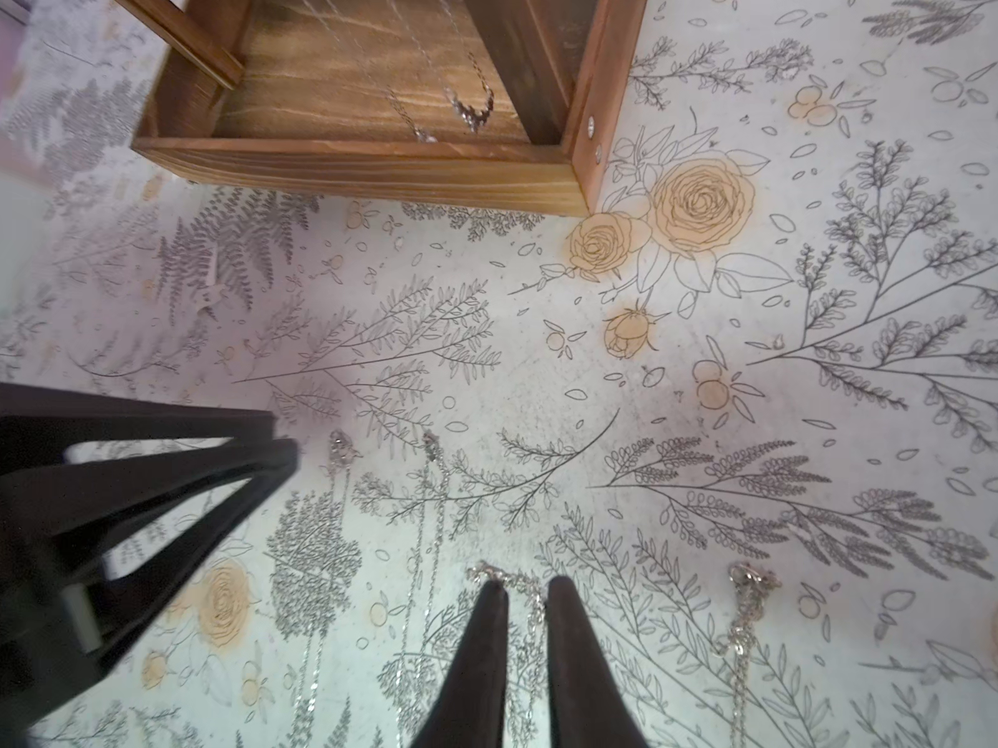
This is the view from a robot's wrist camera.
Q: Figure out the distance from the fingertips to the jewelry display stand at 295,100. In centimetres, please. A rough figure will do.
A: about 29cm
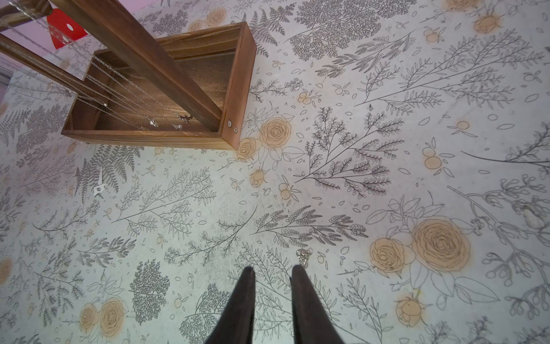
Q: Figure out the distance from the fingertips to the post at 104,17. In centimetres, please. A rough figure will do.
A: about 17cm
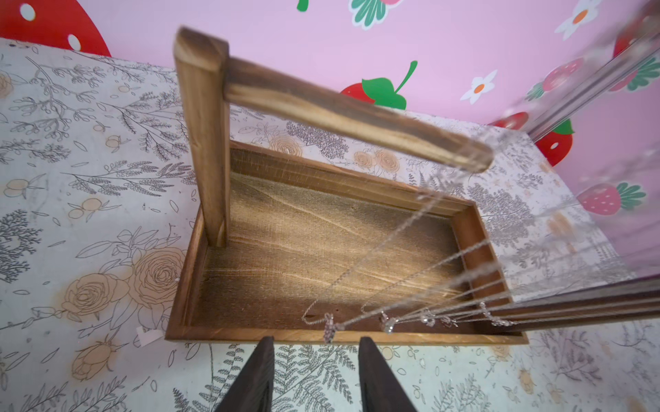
Q: Figure out the distance from the fingertips to the wooden tray at 312,212. In centimetres, please. A rough figure will do.
A: about 15cm
